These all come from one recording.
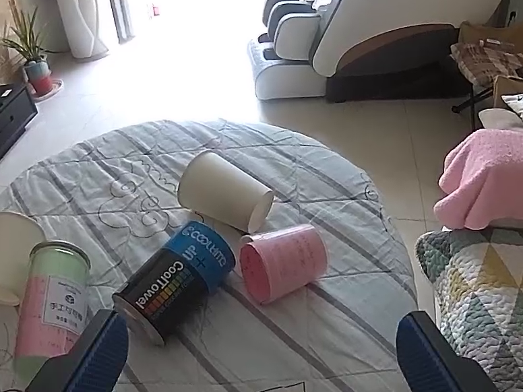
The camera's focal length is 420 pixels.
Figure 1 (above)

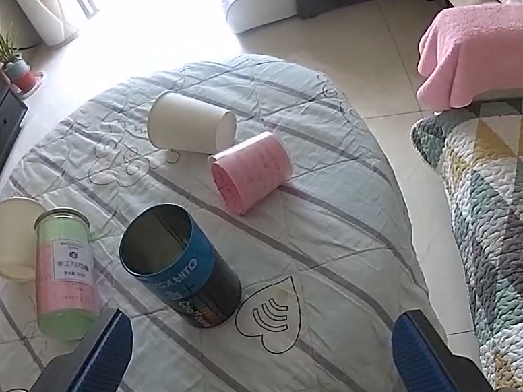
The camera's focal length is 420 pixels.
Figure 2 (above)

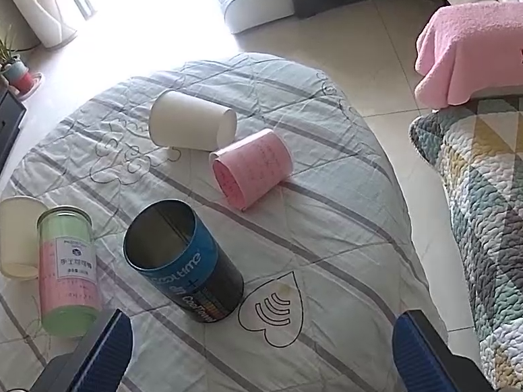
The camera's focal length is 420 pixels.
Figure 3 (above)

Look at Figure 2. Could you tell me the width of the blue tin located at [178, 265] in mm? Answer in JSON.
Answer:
{"value_mm": 62}
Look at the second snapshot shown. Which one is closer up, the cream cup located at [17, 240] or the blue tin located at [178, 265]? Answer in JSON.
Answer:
{"value": "blue tin"}
